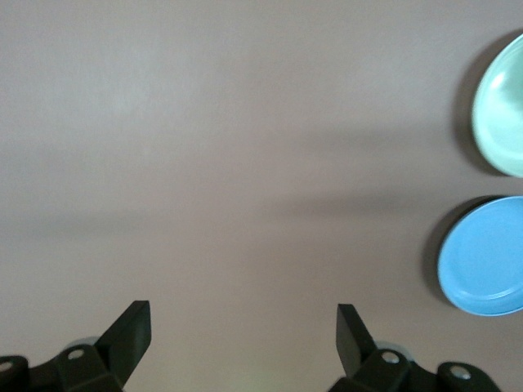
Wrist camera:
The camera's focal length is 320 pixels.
Prompt: Looking at the image, is the mint green plate at pixel (498, 100) situated on the gripper's left or right?
Response: right

Prompt: What's the forward offset of the mint green plate at pixel (498, 100) from the fingertips along the tool axis?
Response: approximately 9.9 inches

